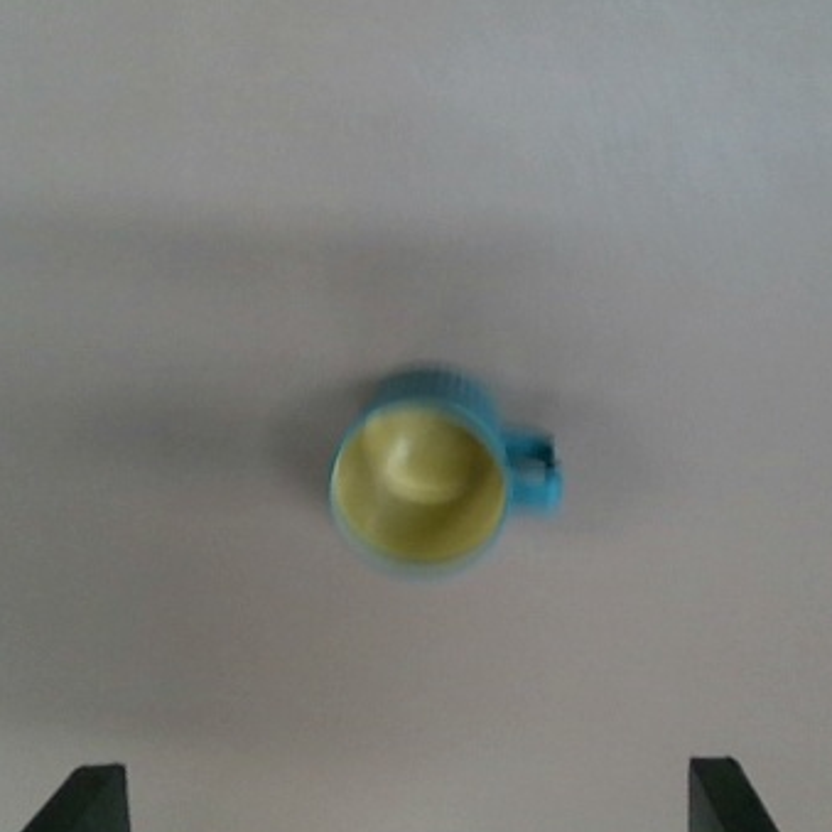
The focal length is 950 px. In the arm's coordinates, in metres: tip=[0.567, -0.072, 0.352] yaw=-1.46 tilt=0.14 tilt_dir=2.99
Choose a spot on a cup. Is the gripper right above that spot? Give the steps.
Cup: pixel (430, 474)
Spot straight below the gripper: (468, 386)
Offset right in the image ≈ -0.022 m
Offset up in the image ≈ -0.052 m
Image right, in the arm's axes = (cos(yaw), sin(yaw)) = (cos(-1.46), sin(-1.46)) = (0.111, -0.994)
Image up, in the arm's axes = (-sin(yaw), cos(yaw)) = (0.994, 0.111)
Move = offset right × image right + offset up × image up = -0.022 × (0.111, -0.994) + (-0.052) × (0.994, 0.111) = (-0.054, 0.016) m
Target = tip + move = (0.567, -0.072) + (-0.054, 0.016) = (0.513, -0.056) m
Distance to move = √((-0.054)² + 0.016²) = 0.056 m
Lined up (within 0.02 m)? 0.056 ≥ 0.02, so no
